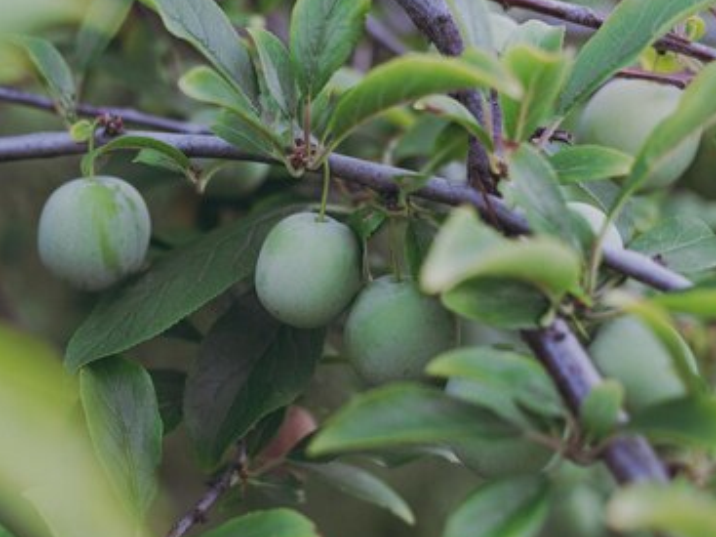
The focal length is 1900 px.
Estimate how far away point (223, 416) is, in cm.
47.4
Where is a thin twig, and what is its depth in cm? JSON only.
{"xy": [209, 496], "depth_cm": 47.7}
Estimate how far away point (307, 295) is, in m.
0.428
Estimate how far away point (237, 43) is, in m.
0.446
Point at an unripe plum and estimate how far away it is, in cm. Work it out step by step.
Location: (636, 123)
Edges: (594, 94), (691, 161)
Span in the image = sqrt((691 - 594)**2 + (161 - 94)**2) = 118 px
Actual span ~ 3.1 cm
Depth = focal length * actual span / span in the image = 1900 * 3.1 / 118 = 49.9 cm
